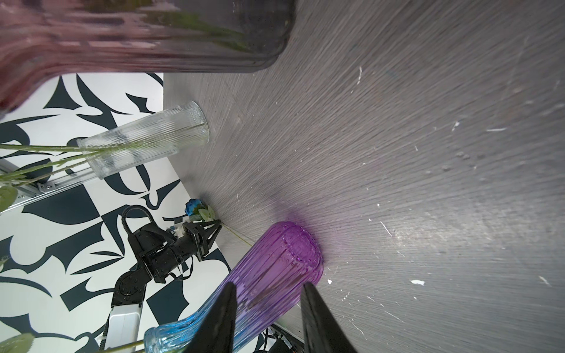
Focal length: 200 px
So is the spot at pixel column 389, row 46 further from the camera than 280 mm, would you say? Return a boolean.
false
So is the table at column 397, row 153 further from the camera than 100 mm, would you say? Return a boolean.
true
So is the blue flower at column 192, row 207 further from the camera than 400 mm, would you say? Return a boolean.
true
